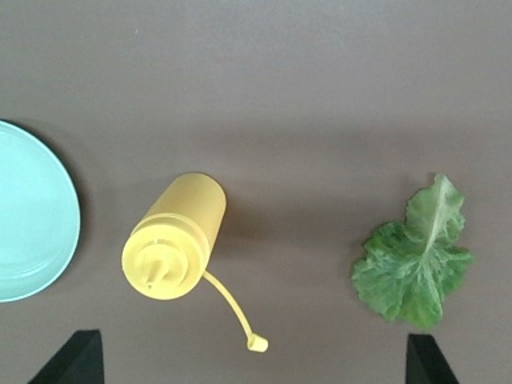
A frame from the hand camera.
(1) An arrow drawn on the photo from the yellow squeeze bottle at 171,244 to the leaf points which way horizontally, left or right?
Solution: right
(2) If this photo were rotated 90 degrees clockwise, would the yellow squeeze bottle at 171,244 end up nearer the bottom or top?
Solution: top
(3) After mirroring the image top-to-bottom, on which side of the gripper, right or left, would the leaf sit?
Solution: right
